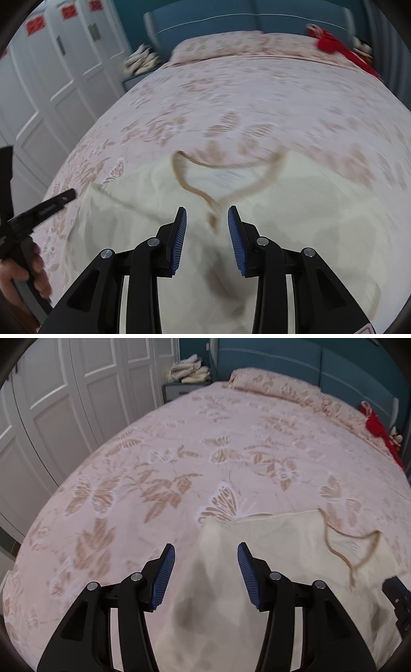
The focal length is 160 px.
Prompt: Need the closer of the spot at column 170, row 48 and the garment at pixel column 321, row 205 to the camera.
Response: The garment at pixel column 321, row 205.

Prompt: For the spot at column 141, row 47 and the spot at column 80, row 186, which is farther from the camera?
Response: The spot at column 141, row 47.

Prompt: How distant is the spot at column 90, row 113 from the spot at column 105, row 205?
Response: 1286 mm.

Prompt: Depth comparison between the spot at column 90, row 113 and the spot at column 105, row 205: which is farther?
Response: The spot at column 90, row 113.

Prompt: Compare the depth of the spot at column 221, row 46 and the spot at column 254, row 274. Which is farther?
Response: The spot at column 221, row 46.

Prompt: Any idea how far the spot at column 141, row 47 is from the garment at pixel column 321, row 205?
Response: 1874 mm.

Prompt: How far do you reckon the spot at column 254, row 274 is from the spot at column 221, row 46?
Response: 1124 mm.

